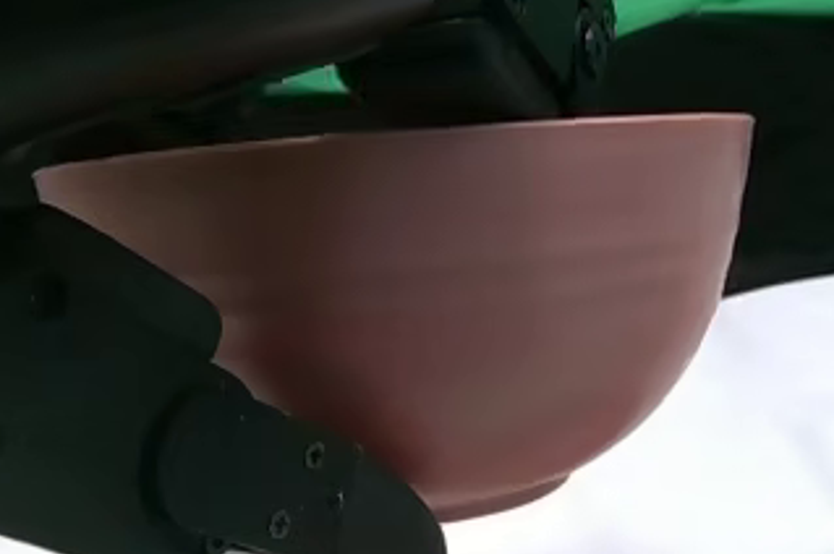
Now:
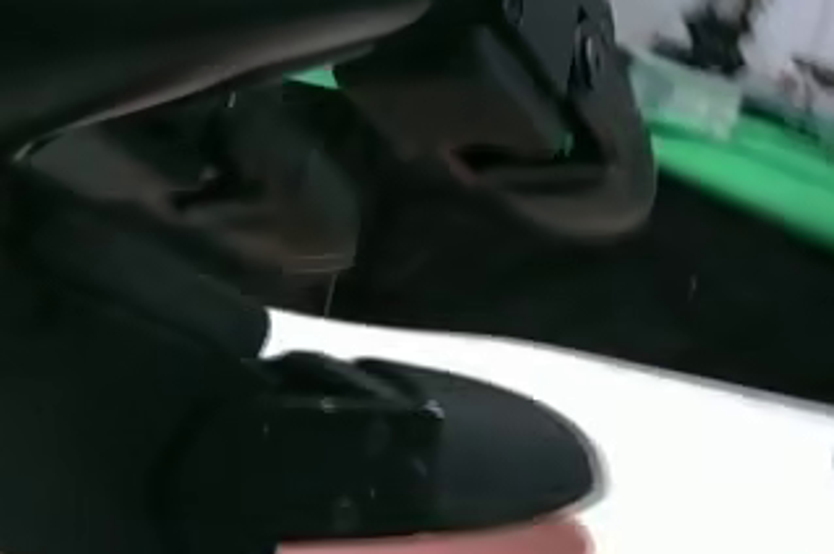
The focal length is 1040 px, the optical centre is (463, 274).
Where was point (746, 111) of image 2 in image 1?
out of view
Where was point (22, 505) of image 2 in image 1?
on the gripper
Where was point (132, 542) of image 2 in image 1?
on the gripper
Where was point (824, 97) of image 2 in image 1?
out of view
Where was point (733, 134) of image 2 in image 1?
out of view
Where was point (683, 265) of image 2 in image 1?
out of view
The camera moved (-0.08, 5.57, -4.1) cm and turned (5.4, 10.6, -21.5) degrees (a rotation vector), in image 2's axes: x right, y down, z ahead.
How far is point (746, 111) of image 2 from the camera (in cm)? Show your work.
Same point in image 1: out of view, so can't triangulate
Depth ≈ 129.6 cm
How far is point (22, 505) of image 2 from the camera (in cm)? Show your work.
Same point in image 1: it moves with the camera, so can't triangulate
Depth ≈ 9.0 cm
